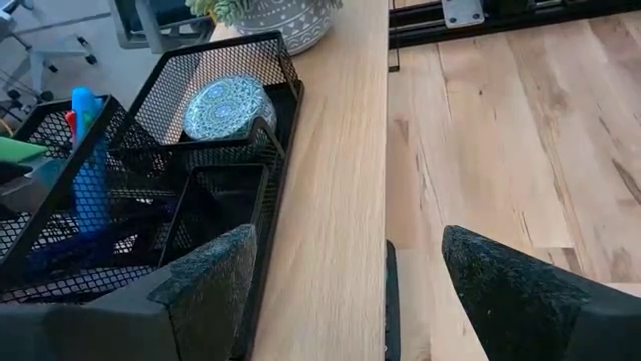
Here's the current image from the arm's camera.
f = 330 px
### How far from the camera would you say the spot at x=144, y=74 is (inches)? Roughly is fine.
approx. 82 inches

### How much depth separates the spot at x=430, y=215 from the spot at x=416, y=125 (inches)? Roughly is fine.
approx. 3 inches

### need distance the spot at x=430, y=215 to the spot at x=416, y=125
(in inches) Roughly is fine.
approx. 5 inches

